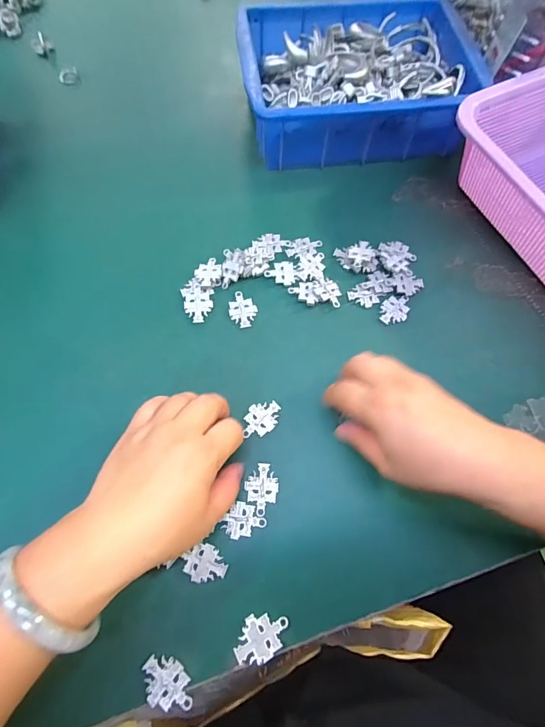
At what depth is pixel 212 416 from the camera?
264 millimetres

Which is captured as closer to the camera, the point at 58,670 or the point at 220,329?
the point at 58,670

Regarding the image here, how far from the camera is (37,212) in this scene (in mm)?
396

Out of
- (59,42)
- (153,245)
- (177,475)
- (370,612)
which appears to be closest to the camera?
(177,475)

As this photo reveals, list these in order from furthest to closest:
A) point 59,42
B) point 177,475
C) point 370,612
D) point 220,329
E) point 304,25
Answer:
point 59,42
point 304,25
point 220,329
point 370,612
point 177,475

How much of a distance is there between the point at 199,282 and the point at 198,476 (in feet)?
0.64

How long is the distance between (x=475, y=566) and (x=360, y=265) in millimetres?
266

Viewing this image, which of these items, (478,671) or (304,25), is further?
(304,25)

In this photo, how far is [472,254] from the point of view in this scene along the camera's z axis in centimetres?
38.4

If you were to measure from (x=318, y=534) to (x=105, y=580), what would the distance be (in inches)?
5.86

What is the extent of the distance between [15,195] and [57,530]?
35.7 centimetres

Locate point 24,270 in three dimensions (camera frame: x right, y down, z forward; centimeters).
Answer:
(-23.4, -8.8, 36.4)

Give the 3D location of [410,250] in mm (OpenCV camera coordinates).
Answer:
(140, -115, 384)

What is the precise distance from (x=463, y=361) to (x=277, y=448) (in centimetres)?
18.7

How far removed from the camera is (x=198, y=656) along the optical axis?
255 millimetres

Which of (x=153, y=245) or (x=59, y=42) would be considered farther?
(x=59, y=42)

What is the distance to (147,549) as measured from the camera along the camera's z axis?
0.21 meters

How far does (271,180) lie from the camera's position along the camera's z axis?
0.43m

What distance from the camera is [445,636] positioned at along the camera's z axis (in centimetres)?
41.4

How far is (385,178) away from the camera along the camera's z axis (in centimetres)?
42.3

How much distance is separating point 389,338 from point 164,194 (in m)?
0.28

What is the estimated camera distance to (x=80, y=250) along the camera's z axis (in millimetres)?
377

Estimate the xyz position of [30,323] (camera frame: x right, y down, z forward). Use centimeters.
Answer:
(-21.6, -3.6, 34.4)
